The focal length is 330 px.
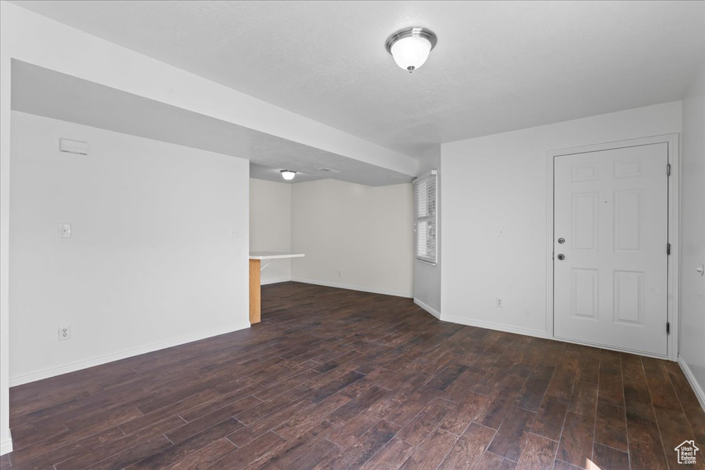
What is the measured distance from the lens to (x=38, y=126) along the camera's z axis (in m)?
2.76

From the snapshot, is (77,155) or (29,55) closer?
(29,55)

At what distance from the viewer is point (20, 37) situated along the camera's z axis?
1.84m

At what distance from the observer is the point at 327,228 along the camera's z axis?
25.1ft

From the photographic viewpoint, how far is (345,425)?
213 centimetres

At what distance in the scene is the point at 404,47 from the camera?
6.70 feet

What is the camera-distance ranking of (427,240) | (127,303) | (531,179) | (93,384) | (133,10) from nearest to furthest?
(133,10), (93,384), (127,303), (531,179), (427,240)

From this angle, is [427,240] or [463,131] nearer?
[463,131]

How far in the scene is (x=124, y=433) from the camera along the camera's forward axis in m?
2.05

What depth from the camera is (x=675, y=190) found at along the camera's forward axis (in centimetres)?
318

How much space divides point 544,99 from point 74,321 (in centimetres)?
480

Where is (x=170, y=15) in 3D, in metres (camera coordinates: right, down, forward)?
(-1.05, -1.26, 1.88)

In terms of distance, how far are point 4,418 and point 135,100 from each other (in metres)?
2.11

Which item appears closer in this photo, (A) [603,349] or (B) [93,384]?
(B) [93,384]

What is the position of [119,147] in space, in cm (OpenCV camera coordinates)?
(-229, -86, 322)

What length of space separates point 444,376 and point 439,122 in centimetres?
266

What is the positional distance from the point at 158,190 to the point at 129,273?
0.90 metres

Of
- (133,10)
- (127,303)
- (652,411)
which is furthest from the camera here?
(127,303)

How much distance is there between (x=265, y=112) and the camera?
10.2ft

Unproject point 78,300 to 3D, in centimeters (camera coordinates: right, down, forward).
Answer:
(-250, 60, 299)

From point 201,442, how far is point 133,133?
285 cm

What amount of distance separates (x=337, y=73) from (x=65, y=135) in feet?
8.09

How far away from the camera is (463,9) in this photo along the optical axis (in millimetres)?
1835
